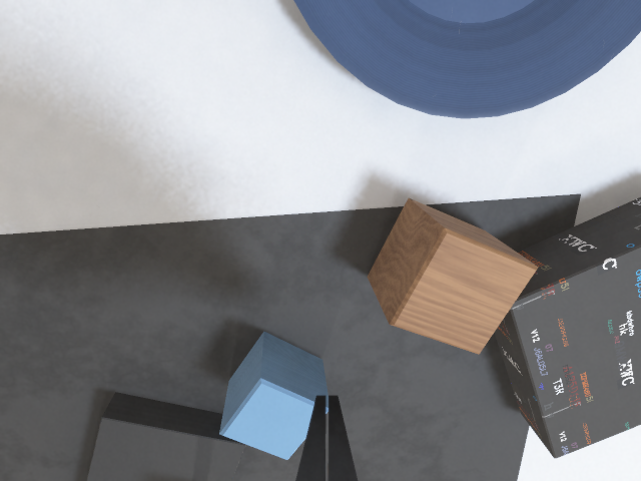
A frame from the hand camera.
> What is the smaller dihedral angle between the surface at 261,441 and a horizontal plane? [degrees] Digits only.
0
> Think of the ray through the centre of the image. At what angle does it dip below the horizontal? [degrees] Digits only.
68
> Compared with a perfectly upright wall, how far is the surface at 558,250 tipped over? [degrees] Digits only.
0
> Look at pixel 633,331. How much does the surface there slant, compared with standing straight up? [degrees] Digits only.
90
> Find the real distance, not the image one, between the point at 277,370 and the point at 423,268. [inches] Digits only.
3
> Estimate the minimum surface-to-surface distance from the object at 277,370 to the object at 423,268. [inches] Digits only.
2
